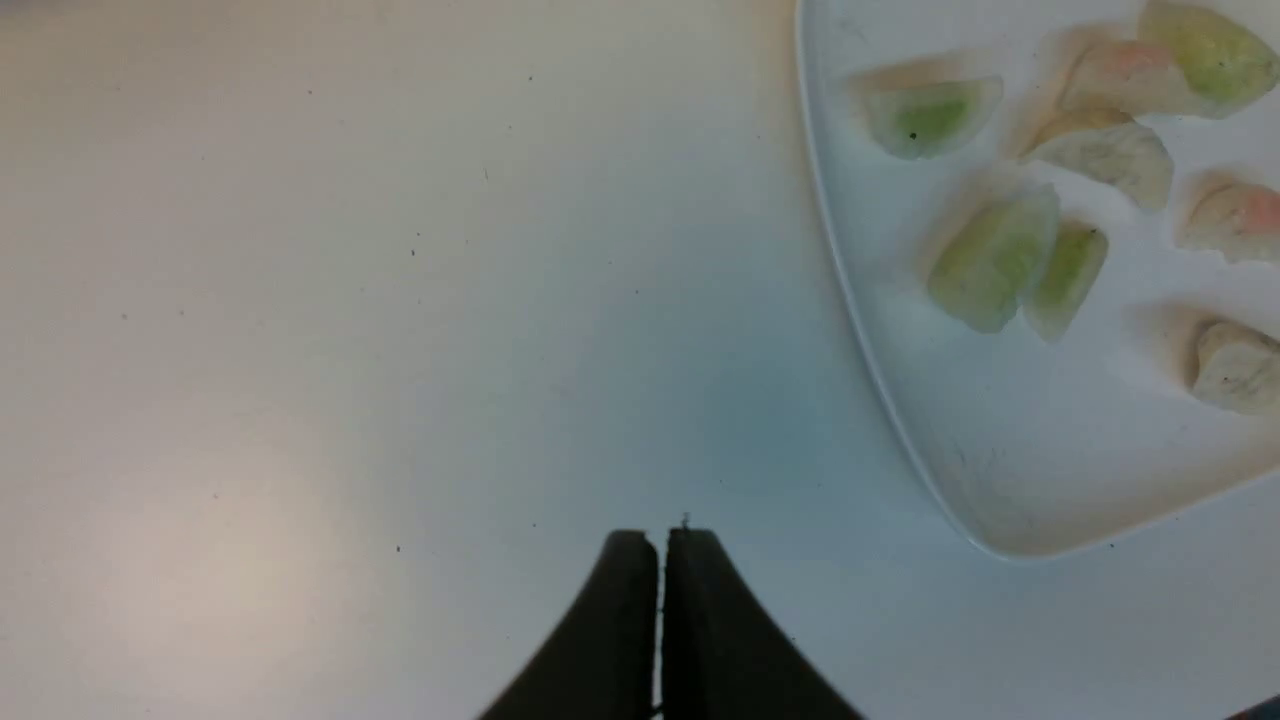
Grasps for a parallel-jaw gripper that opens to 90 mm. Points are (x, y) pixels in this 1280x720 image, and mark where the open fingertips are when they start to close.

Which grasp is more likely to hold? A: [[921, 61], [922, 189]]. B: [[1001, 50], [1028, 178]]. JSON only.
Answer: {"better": "A", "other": "slips"}

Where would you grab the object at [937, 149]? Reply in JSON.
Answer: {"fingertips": [[832, 134], [1027, 105]]}

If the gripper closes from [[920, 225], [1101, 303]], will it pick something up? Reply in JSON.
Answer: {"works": true}

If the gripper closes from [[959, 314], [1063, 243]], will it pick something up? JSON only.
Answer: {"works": false, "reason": "too_narrow"}

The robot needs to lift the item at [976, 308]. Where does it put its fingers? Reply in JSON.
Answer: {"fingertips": [[909, 223], [1105, 322]]}

